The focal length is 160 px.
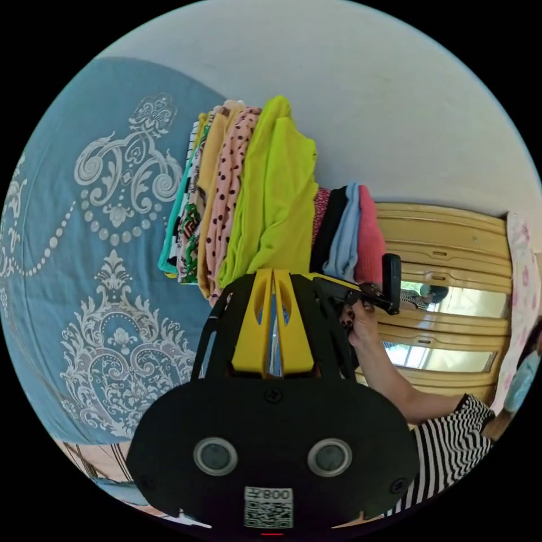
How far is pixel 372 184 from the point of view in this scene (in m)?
0.775

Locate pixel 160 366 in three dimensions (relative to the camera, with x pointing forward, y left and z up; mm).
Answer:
(307, 293, -236)

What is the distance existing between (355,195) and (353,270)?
33.7cm

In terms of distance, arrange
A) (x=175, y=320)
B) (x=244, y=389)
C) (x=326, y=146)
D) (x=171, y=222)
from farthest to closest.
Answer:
(x=326, y=146) → (x=175, y=320) → (x=171, y=222) → (x=244, y=389)

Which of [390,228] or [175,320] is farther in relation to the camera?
[390,228]

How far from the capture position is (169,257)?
255 millimetres

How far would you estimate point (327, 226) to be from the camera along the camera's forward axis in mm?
648

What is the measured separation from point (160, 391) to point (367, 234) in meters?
0.933

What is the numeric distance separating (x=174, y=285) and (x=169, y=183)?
255 millimetres

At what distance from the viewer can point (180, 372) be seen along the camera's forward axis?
356 millimetres

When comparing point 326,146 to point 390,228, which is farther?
point 390,228

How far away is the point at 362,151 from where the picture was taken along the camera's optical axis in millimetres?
532

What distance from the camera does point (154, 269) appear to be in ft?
0.994

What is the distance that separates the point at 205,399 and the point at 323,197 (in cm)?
80.7

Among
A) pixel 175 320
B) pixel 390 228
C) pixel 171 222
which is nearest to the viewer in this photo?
pixel 171 222

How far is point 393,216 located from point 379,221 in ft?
0.368

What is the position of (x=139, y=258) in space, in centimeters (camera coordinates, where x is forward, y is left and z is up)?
(27.0, 29.3, 3.8)

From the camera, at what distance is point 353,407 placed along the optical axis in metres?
0.040

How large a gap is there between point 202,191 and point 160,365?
41.7 centimetres

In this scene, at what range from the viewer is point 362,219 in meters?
0.612

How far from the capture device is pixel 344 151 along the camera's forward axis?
57.3 centimetres

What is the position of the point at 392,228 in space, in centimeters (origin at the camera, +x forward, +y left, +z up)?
(88.3, -82.8, 32.8)

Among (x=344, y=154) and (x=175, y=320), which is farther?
(x=344, y=154)
